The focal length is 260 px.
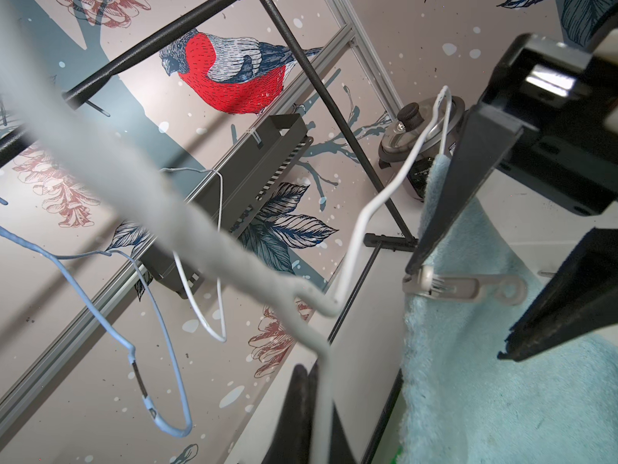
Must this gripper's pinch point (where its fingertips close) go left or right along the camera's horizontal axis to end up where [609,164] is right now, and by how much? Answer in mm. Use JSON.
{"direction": "right", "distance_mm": 111}

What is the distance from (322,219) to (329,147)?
0.202 meters

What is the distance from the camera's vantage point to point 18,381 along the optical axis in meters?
0.423

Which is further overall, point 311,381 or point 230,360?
point 230,360

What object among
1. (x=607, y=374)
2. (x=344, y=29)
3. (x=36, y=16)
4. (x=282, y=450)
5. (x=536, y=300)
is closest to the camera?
(x=282, y=450)

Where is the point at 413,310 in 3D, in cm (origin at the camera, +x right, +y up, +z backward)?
(6.5, -4.5, -16.3)

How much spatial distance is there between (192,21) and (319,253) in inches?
22.73

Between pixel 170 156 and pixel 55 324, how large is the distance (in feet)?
1.169

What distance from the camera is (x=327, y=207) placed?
0.793 m

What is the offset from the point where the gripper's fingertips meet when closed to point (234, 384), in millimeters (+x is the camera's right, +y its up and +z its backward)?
(-185, -305, -558)

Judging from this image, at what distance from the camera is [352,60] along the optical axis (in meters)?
0.794

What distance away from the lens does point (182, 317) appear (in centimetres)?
58.6

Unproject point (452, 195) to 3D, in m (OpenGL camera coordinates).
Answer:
(0.066, 0.016, -0.120)

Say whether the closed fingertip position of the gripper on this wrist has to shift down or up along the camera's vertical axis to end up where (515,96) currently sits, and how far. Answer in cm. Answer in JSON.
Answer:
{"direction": "up", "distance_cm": 10.6}

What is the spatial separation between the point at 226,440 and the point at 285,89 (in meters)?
0.824

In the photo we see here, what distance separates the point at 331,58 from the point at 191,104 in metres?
0.406

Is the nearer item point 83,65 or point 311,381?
point 311,381

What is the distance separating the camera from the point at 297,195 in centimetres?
73.5

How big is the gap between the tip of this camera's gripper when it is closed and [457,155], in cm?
10.6

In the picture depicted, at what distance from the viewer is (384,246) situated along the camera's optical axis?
69.3cm

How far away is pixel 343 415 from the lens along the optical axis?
1.624 feet

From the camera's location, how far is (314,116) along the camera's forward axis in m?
0.747

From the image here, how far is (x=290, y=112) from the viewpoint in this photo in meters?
0.688

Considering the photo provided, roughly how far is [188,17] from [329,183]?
52.6cm

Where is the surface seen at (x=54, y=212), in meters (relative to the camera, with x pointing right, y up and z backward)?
(-0.455, 0.033, -0.461)

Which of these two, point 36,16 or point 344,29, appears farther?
point 344,29

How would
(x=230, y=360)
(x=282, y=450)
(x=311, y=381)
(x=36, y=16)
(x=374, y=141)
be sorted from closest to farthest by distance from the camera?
(x=282, y=450)
(x=311, y=381)
(x=36, y=16)
(x=230, y=360)
(x=374, y=141)
